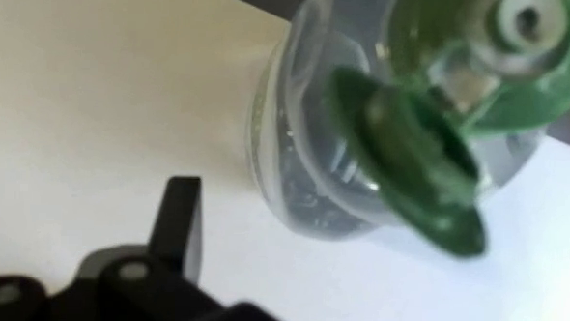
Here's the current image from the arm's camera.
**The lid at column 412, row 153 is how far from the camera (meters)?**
Around 0.079 m.

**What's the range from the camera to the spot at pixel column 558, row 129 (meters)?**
Around 0.526 m.

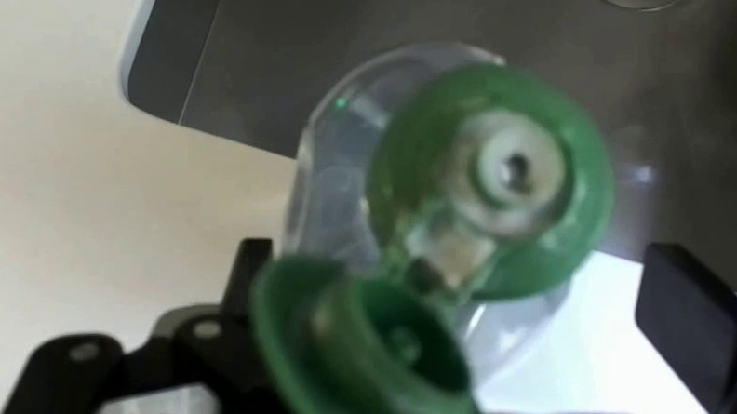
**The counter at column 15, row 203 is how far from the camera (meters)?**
Around 0.286 m.

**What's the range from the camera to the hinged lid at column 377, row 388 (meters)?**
Around 0.061 m.

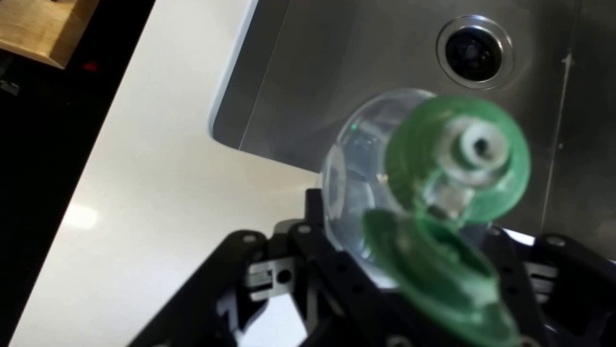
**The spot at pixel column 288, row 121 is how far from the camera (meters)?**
Around 0.484 m.

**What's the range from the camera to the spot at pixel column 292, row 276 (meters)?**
Around 0.119 m.

